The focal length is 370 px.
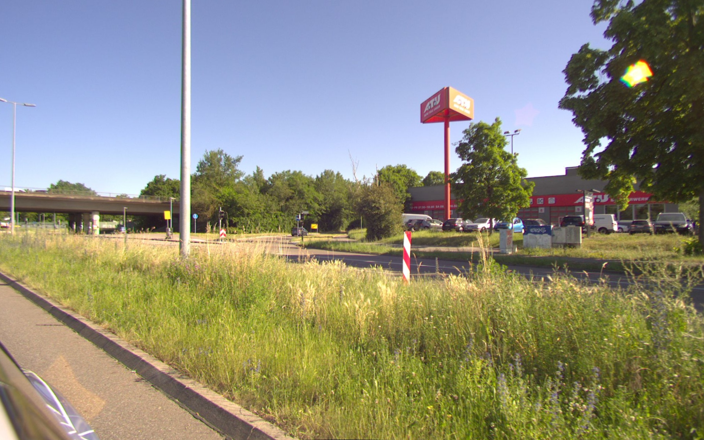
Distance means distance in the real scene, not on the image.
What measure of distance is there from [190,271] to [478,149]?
994 inches

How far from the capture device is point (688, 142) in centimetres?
1604

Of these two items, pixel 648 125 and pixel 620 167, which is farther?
pixel 620 167

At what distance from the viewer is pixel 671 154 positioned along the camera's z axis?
16.4 m

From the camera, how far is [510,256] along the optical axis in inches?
700

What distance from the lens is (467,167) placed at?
85.7 ft

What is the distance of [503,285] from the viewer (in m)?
9.66

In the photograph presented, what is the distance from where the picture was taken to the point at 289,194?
79.7 meters

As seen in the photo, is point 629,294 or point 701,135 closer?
point 629,294

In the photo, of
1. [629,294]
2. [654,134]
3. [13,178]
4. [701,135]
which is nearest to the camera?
[629,294]

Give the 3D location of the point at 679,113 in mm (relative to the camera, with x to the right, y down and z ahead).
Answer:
(14937, -4591, 16430)

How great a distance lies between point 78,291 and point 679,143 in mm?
22309

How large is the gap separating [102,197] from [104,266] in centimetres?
6606

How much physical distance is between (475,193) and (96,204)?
67.0 meters

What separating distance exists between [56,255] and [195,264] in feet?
26.8

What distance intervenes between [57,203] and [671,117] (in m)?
78.1

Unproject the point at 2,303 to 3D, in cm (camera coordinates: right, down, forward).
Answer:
(-668, 159, 710)

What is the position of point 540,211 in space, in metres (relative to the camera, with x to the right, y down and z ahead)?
(27.01, -0.96, 51.01)

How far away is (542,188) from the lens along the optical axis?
5080cm

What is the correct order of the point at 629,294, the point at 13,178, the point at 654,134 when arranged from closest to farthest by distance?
the point at 629,294
the point at 654,134
the point at 13,178

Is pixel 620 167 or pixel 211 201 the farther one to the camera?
pixel 211 201

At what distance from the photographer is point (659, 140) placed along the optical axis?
17.0 meters

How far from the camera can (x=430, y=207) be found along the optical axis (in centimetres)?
6199
